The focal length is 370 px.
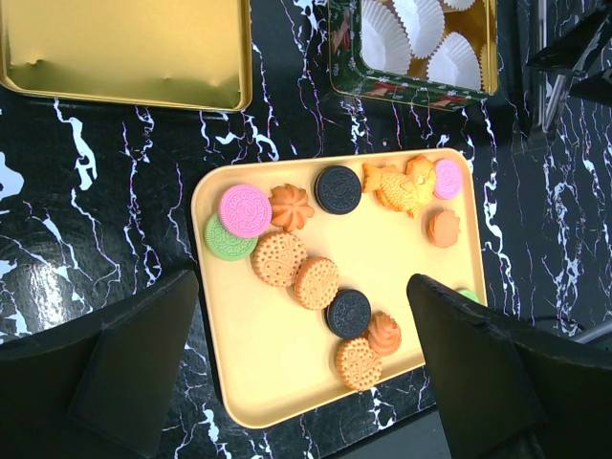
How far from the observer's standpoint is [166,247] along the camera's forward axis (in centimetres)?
29.3

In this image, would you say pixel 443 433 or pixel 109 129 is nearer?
pixel 109 129

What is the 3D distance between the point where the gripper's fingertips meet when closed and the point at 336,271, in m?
0.192

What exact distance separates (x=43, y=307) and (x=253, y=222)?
16.0cm

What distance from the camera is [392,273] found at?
0.382 meters

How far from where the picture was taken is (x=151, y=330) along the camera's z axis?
4.17 inches

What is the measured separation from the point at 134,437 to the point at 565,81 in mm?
636

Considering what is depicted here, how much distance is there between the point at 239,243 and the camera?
305 millimetres

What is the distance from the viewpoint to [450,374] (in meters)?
0.107

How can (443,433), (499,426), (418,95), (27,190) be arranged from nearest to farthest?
(499,426) < (27,190) < (418,95) < (443,433)

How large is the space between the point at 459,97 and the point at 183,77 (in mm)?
265

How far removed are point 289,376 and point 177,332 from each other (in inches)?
8.97

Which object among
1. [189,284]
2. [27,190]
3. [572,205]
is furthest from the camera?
[572,205]

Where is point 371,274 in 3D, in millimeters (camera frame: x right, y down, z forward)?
(64, 42, 371)

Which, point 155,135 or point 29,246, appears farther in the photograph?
point 155,135

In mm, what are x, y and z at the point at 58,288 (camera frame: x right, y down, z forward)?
(-176, 39, 262)

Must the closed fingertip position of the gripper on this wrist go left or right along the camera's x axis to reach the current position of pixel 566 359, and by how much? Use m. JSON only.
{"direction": "right", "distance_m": 0.047}

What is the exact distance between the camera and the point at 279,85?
0.335 metres

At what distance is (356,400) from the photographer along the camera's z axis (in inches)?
14.44

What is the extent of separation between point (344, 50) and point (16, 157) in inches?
10.50

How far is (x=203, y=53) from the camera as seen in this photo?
30.3 cm

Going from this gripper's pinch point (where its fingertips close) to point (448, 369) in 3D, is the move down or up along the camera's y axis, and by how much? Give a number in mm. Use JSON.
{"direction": "down", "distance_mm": 21}

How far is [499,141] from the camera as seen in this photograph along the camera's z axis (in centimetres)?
45.7

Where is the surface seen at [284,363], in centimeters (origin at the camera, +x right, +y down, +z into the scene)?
(-2.0, 11.7, 33.1)

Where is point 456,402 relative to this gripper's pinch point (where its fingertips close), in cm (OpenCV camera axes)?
(4.4, 2.8, -4.6)

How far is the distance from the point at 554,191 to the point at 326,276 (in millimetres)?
374

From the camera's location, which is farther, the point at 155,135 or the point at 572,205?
the point at 572,205
